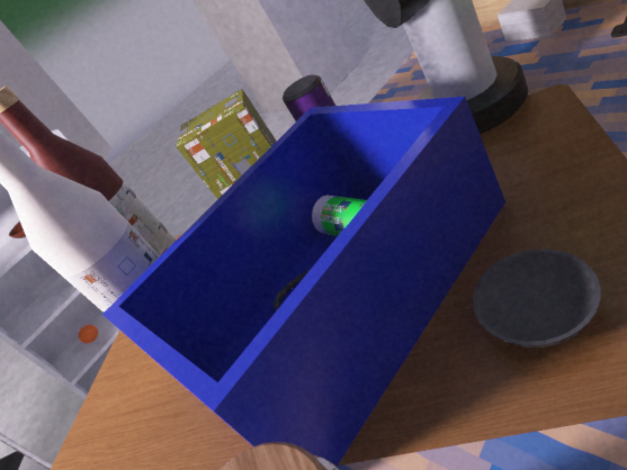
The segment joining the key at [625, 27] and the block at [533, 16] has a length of 11.5 cm.
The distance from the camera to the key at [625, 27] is 55.9 cm.
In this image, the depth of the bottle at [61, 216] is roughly 42.3 cm.
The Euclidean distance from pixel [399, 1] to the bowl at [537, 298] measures 30.7 cm.
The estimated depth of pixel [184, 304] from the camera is 46.8 cm.
